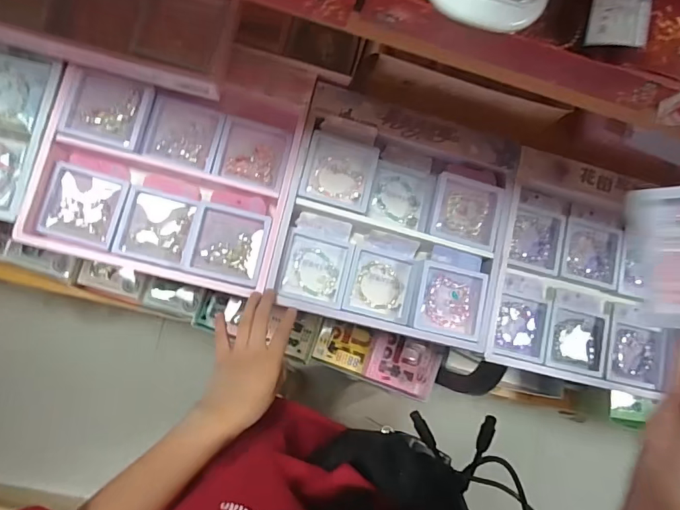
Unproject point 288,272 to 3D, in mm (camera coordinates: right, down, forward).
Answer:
(-67, 23, 561)

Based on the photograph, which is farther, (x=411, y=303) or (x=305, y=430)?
(x=411, y=303)

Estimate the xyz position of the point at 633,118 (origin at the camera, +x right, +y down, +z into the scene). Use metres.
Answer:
(0.234, -0.109, 0.369)

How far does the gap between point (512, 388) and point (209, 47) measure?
814 mm

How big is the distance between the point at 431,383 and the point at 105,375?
869 millimetres

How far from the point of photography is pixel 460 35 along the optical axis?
0.328 metres

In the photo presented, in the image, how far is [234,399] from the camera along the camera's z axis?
0.426 m

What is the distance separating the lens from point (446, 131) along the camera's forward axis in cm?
59.5

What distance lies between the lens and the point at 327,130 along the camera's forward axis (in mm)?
572

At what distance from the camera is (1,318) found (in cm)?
109.8

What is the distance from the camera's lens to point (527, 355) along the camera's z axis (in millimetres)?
610

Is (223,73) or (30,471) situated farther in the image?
(30,471)

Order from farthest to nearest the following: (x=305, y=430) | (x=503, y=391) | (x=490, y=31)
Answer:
1. (x=503, y=391)
2. (x=305, y=430)
3. (x=490, y=31)

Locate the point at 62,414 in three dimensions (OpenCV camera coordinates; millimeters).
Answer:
(-738, 424, 1119)

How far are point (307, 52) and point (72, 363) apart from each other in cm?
103.0

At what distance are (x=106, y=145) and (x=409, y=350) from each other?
584mm

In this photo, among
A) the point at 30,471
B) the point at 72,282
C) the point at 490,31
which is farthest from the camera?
the point at 30,471

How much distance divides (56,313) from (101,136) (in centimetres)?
81.2

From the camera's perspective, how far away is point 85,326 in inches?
44.92

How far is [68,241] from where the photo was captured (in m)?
0.508

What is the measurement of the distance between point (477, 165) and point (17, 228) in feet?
1.876

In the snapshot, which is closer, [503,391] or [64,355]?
[503,391]

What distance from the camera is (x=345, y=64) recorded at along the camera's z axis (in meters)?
0.590
